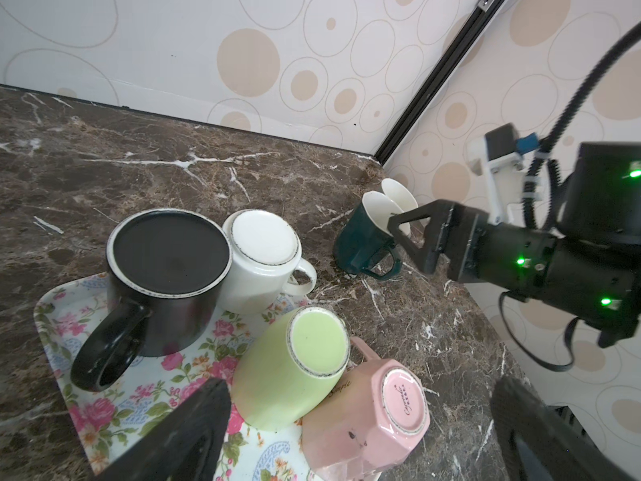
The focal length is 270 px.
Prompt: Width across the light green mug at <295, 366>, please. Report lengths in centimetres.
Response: 7.0 centimetres or so.

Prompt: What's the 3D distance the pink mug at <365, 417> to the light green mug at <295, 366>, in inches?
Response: Approximately 2.6 inches.

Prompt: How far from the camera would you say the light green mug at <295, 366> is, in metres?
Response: 0.199 metres, roughly.

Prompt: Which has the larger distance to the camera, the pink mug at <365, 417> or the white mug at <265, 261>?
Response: The white mug.

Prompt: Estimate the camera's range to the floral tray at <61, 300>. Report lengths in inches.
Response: About 8.7 inches.

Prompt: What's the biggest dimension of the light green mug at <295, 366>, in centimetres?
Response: Roughly 12.1 centimetres at its longest.

